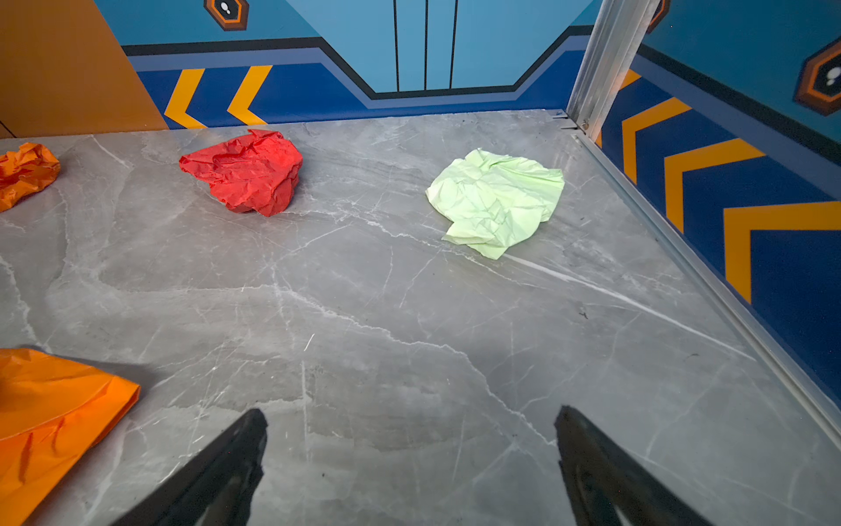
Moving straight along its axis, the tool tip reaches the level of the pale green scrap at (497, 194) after 19.1 centimetres.
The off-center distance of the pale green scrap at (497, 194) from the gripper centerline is 8.0 centimetres right.
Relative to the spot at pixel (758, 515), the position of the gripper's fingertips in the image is higher.
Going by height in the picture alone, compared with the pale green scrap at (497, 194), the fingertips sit lower.
